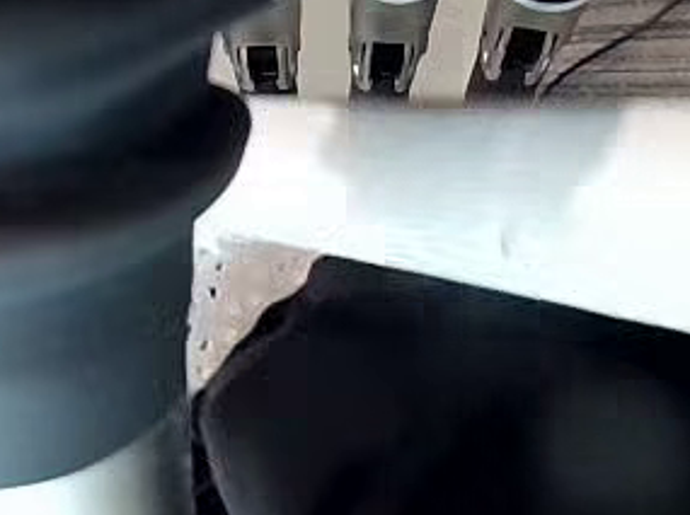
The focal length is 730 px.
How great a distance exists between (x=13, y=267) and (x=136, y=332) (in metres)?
0.01

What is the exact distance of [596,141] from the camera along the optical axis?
106 mm

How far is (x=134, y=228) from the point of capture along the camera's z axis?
5.5 centimetres

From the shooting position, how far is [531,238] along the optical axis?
11.0cm

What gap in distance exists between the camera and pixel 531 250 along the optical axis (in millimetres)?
111

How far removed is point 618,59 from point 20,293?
0.63 m

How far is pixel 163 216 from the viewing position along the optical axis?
0.184 feet

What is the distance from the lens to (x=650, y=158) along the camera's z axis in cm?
9.7

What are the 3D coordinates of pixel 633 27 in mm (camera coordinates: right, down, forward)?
(239, -191, 599)

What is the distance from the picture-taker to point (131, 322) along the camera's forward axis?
0.201 feet

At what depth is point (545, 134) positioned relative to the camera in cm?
11.3

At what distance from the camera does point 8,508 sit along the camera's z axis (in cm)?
6.7

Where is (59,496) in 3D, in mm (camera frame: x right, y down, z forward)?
(-26, 22, 68)

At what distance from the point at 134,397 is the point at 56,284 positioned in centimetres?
1.6

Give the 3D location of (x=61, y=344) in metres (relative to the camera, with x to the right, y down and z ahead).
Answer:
(-0.022, 0.007, 0.058)
